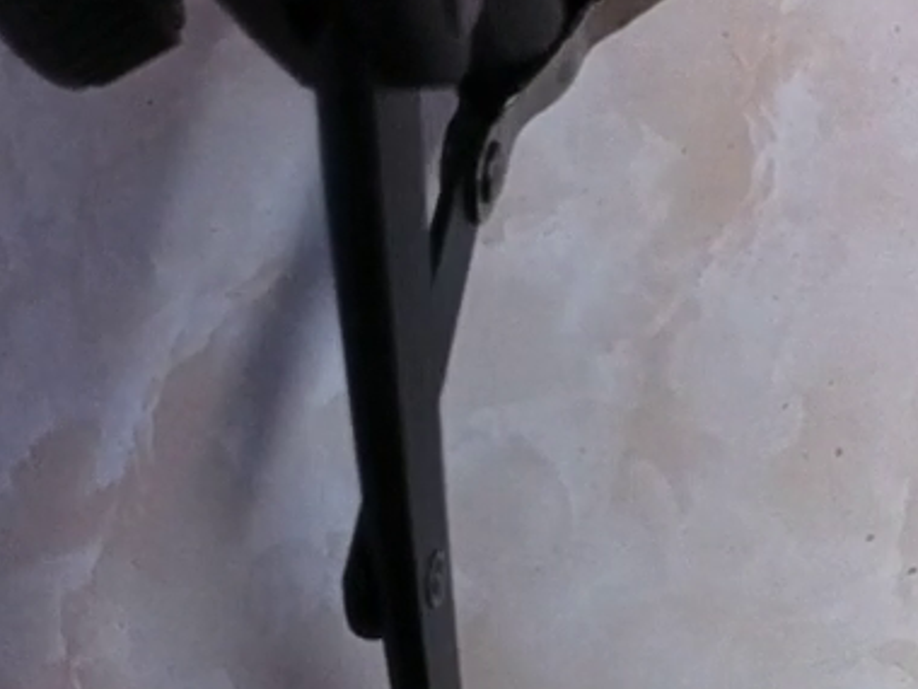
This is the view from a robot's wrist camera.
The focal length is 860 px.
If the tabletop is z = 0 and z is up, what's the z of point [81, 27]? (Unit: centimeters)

~6.0 cm

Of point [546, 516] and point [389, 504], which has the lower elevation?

Point [546, 516]

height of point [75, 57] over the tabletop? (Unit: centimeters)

~5.8 cm

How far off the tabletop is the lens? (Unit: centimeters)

~9.9 cm

